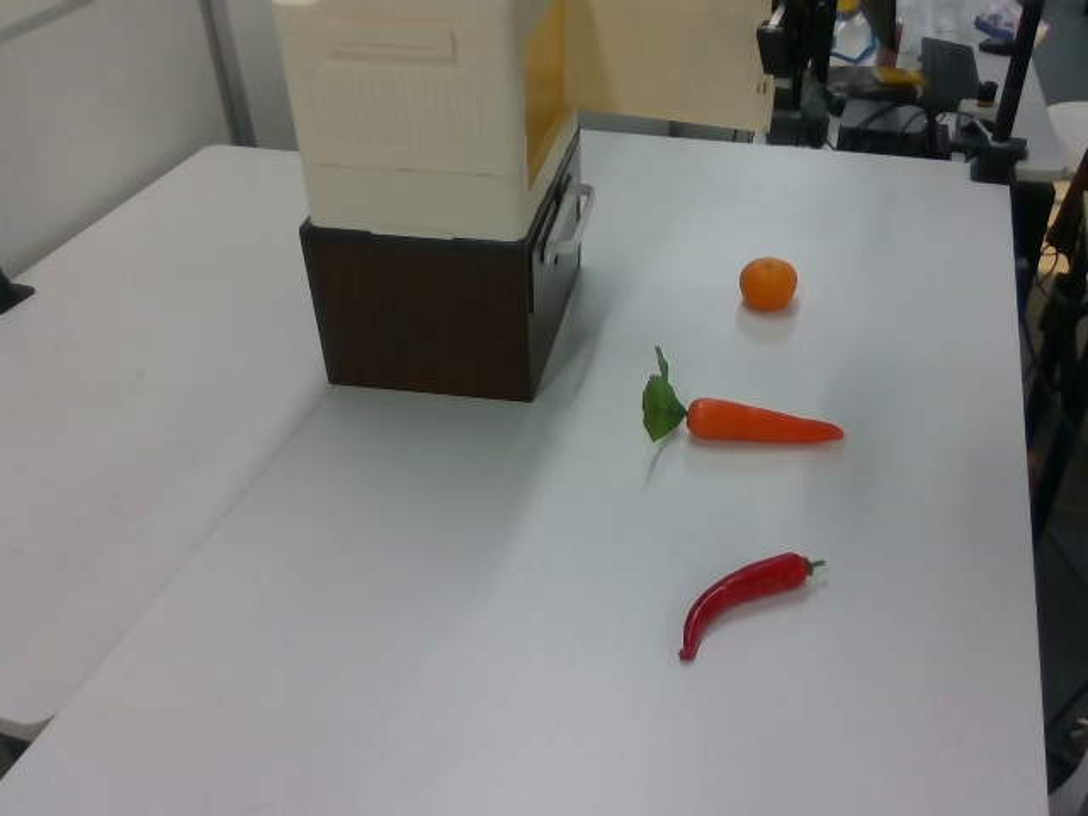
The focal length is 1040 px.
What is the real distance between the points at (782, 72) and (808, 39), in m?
0.047
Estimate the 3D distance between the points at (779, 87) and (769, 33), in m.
0.078
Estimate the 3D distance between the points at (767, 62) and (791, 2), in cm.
6.0
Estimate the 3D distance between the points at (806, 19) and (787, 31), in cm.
2.1
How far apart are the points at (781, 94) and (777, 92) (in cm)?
0.4
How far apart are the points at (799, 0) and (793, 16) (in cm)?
1.9
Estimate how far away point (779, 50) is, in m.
1.016
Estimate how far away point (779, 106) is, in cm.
108.3
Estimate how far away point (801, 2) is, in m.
1.023
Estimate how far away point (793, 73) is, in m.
1.057
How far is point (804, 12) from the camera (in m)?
1.019
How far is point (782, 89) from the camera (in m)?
1.070
